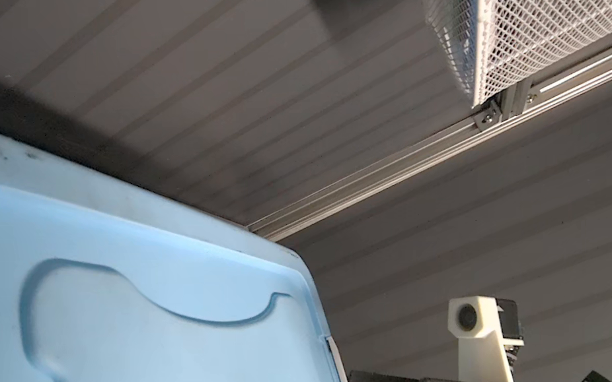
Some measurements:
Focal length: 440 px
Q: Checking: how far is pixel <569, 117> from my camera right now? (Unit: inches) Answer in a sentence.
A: Its depth is about 28.9 inches.
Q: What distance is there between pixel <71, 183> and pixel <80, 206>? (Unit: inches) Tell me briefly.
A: Estimated: 0.3 inches.
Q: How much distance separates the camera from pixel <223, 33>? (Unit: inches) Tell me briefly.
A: Estimated at 15.6 inches.
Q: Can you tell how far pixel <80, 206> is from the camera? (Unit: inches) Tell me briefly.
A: About 6.3 inches.
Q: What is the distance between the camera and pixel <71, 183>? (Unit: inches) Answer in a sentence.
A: The depth is 6.3 inches.
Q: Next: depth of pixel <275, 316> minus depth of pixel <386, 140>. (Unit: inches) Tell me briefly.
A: About -17.3 inches.
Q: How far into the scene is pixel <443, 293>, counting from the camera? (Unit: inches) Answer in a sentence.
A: It's about 28.9 inches away.
